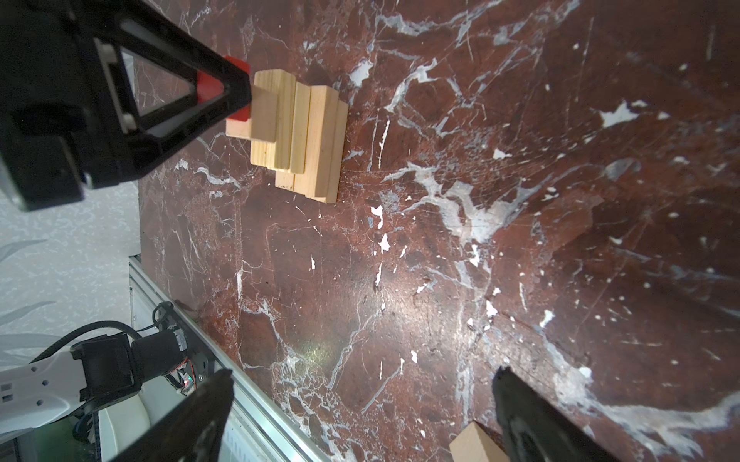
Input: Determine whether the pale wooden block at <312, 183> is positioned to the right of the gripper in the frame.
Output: No
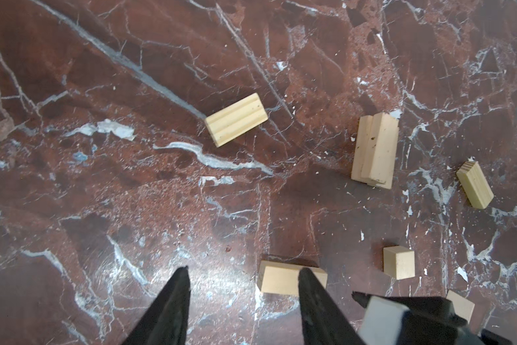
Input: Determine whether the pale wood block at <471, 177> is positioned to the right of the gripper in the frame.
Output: Yes
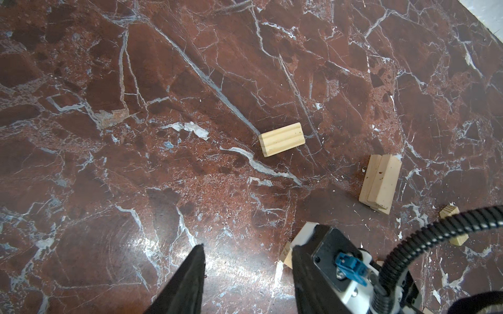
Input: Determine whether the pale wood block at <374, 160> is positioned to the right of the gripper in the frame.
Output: Yes
